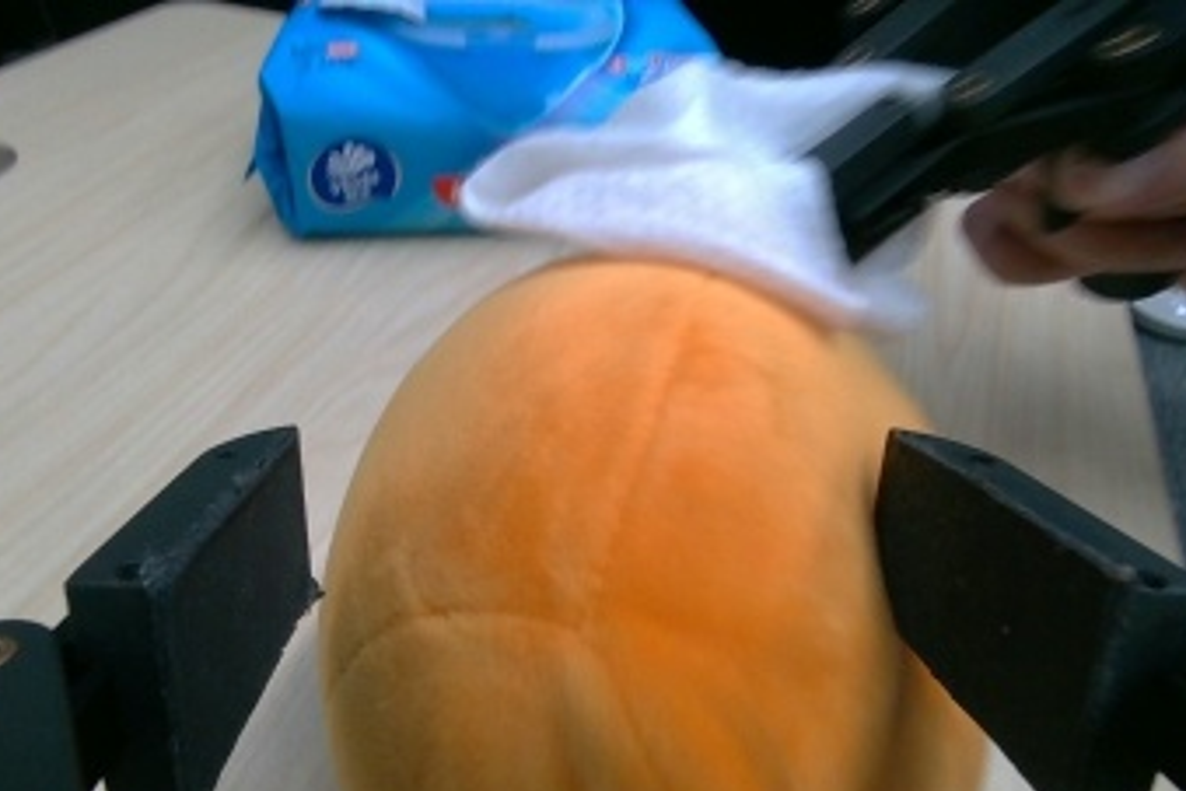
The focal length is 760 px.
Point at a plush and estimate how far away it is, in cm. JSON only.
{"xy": [620, 670], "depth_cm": 7.9}
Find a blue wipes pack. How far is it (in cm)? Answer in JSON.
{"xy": [404, 82], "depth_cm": 29.0}
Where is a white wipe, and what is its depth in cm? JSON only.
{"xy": [687, 183], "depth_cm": 12.4}
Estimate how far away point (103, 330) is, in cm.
28.2
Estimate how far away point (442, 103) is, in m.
0.291
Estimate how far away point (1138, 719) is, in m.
0.065
